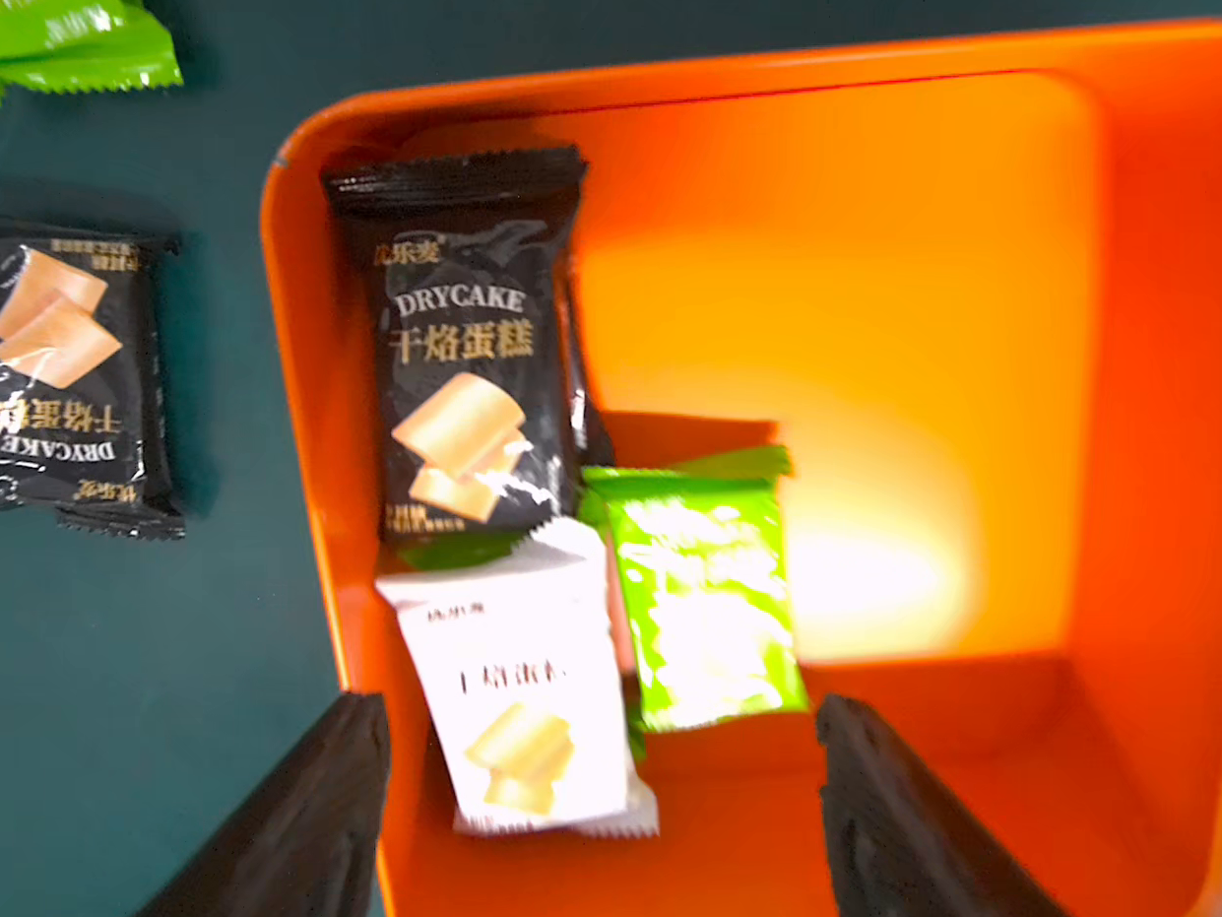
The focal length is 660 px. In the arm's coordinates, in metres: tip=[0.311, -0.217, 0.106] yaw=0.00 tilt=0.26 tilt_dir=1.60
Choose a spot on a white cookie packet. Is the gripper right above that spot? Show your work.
White cookie packet: at (504, 625)
Where the gripper would land: (608, 523)
Gap right in the picture ≈ -0.024 m
Gap up in the picture ≈ -0.017 m
Picture right, in the arm's axes = (cos(yaw), sin(yaw)) = (cos(0.00), sin(0.00)) = (1.000, 0.000)
Picture up, in the arm's axes = (-sin(yaw), cos(yaw)) = (0.000, 1.000)
Move = gap right · picture right + gap up · picture up = -0.024 · (1.000, 0.000) + (-0.017) · (0.000, 1.000) = (-0.024, -0.017) m
Goal = tip + move = (0.311, -0.217) + (-0.024, -0.017) = (0.287, -0.234) m
Distance to move = √((-0.024)² + (-0.017)²) = 0.029 m
Lined up (within 0.02 m)? 0.029 ≥ 0.02, so no
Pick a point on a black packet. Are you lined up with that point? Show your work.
Black packet: at (51, 290)
Where the gripper would land: (608, 523)
Gap right in the picture ≈ -0.136 m
Gap up in the picture ≈ 0.054 m
Picture right, in the arm's axes = (cos(yaw), sin(yaw)) = (cos(0.00), sin(0.00)) = (1.000, 0.000)
Picture up, in the arm's axes = (-sin(yaw), cos(yaw)) = (0.000, 1.000)
Move = gap right · picture right + gap up · picture up = -0.136 · (1.000, 0.000) + 0.054 · (0.000, 1.000) = (-0.136, 0.054) m
Goal = tip + move = (0.311, -0.217) + (-0.136, 0.054) = (0.175, -0.163) m
Distance to move = √((-0.136)² + 0.054²) = 0.146 m
Lined up (within 0.02 m)? 0.146 ≥ 0.02, so no
